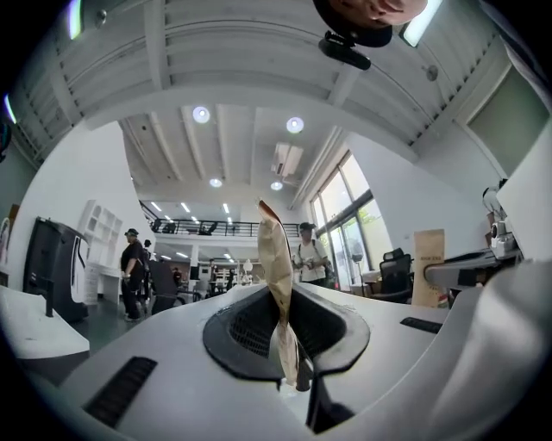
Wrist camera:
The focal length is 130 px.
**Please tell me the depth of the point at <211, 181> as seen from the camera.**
around 5.05 m

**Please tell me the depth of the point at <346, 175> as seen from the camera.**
around 3.94 m

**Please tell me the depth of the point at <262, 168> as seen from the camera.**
around 5.84 m

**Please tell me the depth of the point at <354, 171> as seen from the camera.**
around 3.52 m

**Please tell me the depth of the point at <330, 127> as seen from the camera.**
around 3.89 m

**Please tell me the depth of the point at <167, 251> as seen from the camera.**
around 5.51 m

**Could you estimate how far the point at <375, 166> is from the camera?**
around 2.46 m

